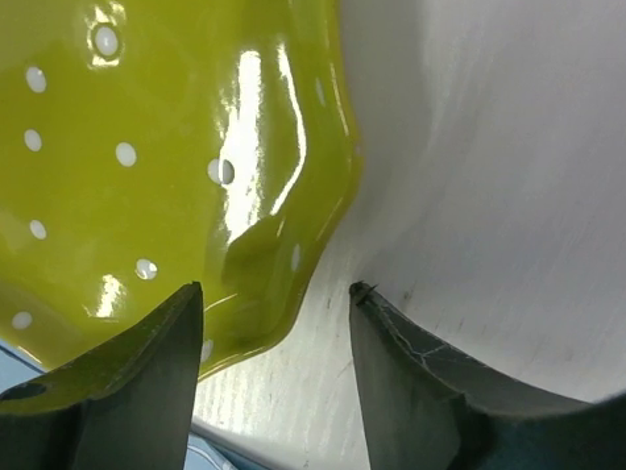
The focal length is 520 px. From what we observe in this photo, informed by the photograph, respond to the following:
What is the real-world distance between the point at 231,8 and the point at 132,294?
101 mm

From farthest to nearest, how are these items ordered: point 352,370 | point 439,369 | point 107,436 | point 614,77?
point 352,370 → point 614,77 → point 439,369 → point 107,436

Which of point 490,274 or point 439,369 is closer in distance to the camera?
point 439,369

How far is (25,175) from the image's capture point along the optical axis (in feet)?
0.565

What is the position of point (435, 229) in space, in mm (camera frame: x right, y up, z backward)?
(31, 1, -135)

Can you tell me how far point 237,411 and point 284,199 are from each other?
9.1 cm

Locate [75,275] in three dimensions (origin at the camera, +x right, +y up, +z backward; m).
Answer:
(-0.087, -0.015, -0.182)

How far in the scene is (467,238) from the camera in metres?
0.133

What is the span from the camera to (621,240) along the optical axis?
0.121 m

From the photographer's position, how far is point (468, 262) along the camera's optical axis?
13.6cm

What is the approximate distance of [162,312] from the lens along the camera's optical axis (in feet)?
0.378

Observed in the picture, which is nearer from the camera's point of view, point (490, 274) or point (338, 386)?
point (490, 274)

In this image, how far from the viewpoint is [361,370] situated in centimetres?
12.6

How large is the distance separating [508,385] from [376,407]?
0.036 m

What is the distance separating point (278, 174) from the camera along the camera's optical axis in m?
0.139

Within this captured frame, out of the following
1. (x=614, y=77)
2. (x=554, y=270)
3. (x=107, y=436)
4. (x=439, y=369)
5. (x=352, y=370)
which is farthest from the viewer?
(x=352, y=370)

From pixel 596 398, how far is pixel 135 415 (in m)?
0.120

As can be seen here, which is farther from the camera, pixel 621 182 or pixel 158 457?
pixel 621 182

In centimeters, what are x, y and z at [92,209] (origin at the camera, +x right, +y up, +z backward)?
(-7.3, 0.8, -16.7)

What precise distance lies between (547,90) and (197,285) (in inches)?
3.85

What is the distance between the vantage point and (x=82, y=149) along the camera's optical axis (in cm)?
15.8

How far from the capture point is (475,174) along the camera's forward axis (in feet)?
0.414

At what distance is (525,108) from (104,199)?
0.410ft
